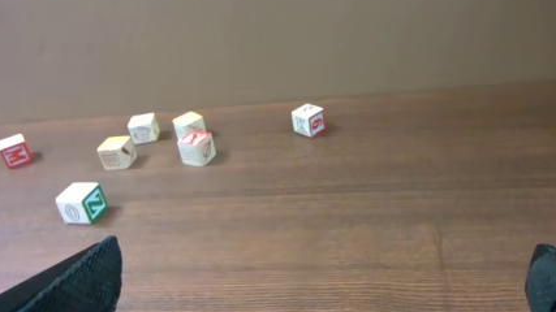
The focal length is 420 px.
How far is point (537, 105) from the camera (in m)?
0.545
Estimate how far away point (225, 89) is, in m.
0.645
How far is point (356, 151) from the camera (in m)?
0.490
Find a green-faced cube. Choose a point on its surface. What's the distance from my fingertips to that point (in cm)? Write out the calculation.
Where the fingertips would meet: pixel (323, 264), depth ≈ 9.5 cm
Green-faced cube: pixel (81, 200), depth ≈ 40.7 cm
Forward = object depth - fingertip depth = 40.7 - 9.5 = 31.2 cm
Right of the fingertips ≈ -23.5 cm
Down from the fingertips ≈ 5.4 cm
Distance = sqrt(forward^2 + right^2 + down^2) = sqrt(31.2^2 + (-23.5)^2 + 5.4^2) = 39.4 cm
